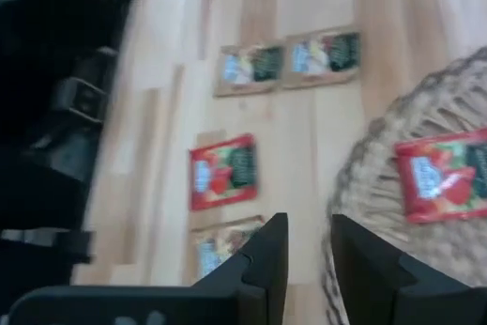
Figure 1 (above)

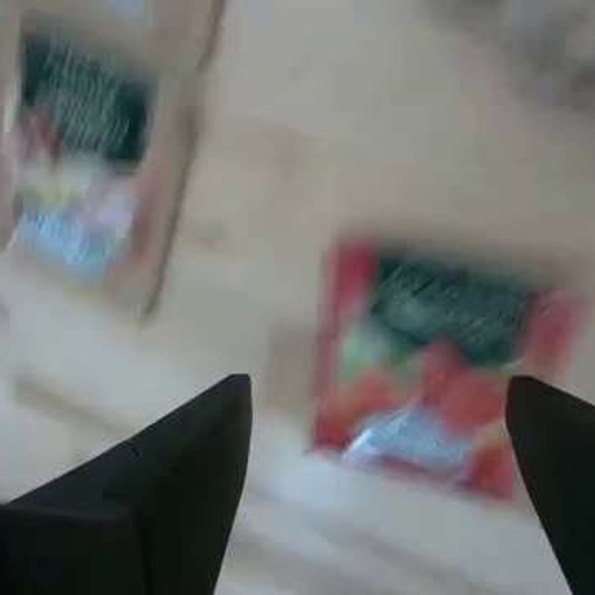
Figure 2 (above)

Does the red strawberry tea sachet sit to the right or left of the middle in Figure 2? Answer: Right.
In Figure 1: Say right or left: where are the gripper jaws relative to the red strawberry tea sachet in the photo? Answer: Left.
